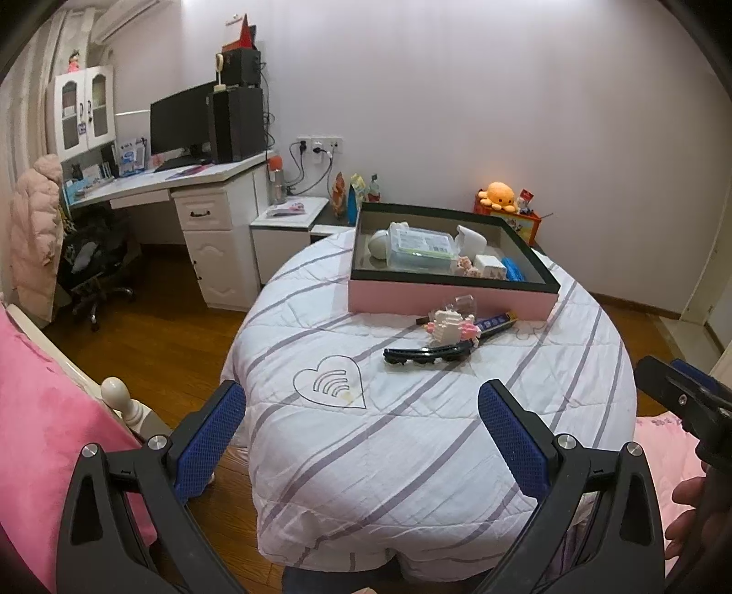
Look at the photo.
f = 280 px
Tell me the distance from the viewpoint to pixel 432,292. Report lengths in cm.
I'd say 32.2 cm.
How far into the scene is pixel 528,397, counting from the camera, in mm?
I'd estimate 242 mm.
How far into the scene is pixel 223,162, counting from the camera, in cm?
Pixel 223,162 sits about 110.4 cm away.
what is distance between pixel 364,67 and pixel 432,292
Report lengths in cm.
roughly 135.1 cm
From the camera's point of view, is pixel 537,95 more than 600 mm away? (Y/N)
Y
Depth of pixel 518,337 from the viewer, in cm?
It's 31.5 cm away.
